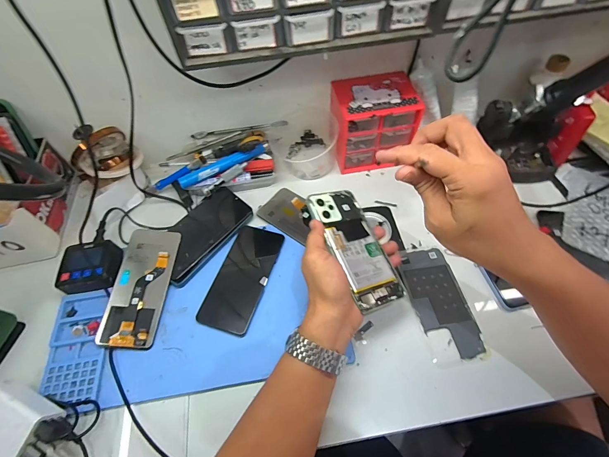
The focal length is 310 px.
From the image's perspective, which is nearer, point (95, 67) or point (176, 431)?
point (176, 431)

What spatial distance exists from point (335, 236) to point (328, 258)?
0.062m

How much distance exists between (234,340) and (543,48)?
685 millimetres

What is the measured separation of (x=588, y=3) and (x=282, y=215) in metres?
0.454

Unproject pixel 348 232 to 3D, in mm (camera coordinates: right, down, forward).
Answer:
(56, 5, 397)

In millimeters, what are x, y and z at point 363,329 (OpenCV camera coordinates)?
(77, 132, 403)

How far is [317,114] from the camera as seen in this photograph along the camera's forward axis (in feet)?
1.829

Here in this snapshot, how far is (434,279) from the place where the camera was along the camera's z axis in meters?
0.437

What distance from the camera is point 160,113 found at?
0.507m

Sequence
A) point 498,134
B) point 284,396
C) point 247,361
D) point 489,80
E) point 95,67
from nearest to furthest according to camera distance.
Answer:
1. point 284,396
2. point 247,361
3. point 95,67
4. point 498,134
5. point 489,80

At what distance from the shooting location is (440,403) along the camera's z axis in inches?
13.94

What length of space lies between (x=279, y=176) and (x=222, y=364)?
1.032 ft

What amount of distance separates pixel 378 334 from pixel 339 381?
7.7 centimetres

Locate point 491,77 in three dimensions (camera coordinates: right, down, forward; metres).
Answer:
(0.347, -0.281, 0.575)

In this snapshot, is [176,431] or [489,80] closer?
[176,431]

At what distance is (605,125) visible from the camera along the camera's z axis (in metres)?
0.528

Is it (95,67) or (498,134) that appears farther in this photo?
(498,134)

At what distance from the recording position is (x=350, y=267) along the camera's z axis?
1.213 ft

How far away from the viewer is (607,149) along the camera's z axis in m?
0.504

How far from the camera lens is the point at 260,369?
0.375 m

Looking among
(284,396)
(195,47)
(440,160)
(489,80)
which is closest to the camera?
(440,160)

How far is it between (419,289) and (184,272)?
0.334 metres

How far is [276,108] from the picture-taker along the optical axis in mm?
532
